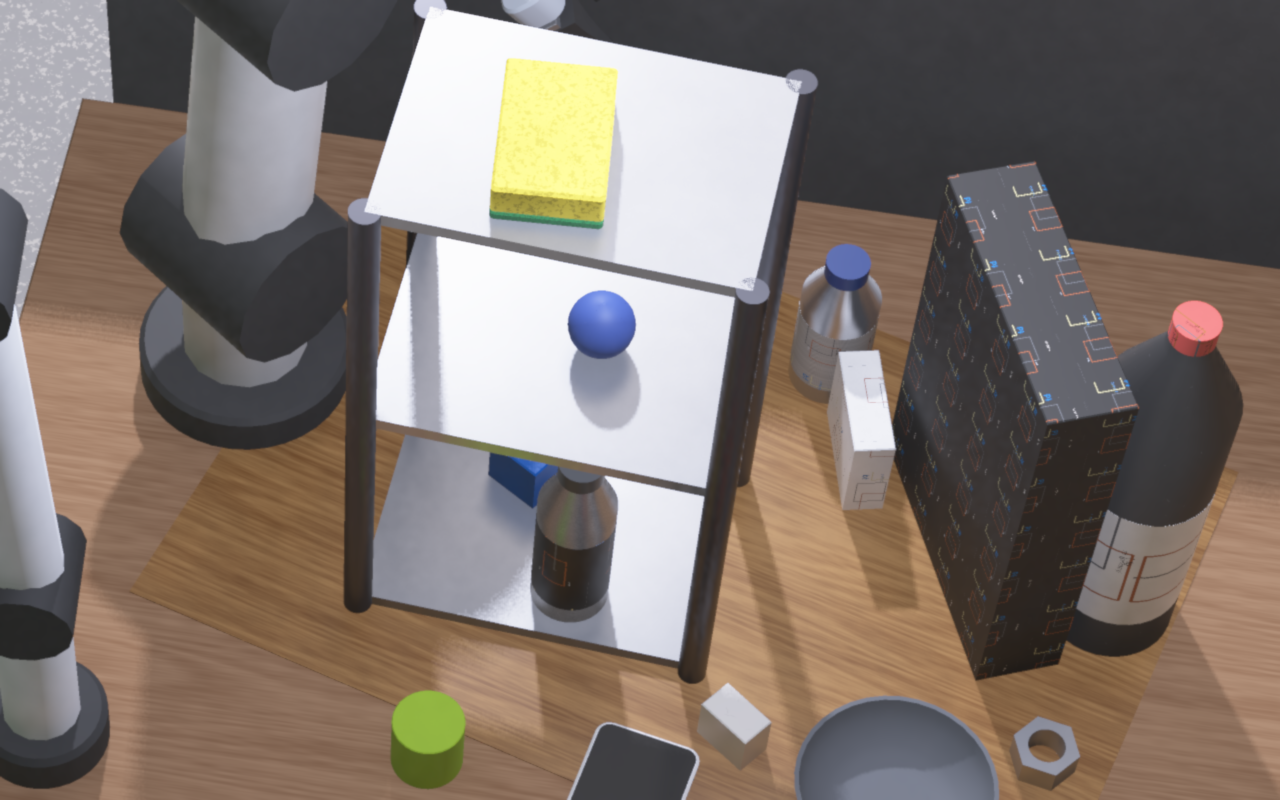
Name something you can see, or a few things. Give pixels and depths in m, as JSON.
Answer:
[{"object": "cylinder", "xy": [427, 739], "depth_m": 2.277}, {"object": "box", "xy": [1009, 419], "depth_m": 2.218}]

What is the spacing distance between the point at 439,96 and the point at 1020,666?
0.577 metres

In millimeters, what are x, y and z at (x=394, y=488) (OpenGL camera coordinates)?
(-164, -59, -2429)

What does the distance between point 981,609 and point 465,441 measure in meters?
0.368

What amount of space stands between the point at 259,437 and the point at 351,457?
0.696ft

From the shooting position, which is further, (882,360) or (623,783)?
(882,360)

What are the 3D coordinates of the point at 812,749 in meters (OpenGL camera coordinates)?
(0.110, -0.223, -2.317)

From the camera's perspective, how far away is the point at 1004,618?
232.6 cm

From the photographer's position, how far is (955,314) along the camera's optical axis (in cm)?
228.9

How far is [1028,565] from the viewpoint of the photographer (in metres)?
2.279

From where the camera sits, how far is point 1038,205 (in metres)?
2.247

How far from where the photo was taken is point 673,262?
80.73 inches

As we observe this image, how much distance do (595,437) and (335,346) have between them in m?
0.307

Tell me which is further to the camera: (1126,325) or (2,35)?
(2,35)

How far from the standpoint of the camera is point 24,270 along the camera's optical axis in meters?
3.406

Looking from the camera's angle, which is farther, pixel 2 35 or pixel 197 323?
pixel 2 35

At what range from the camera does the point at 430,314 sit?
2.267 metres

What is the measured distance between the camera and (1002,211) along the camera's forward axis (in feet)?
7.356
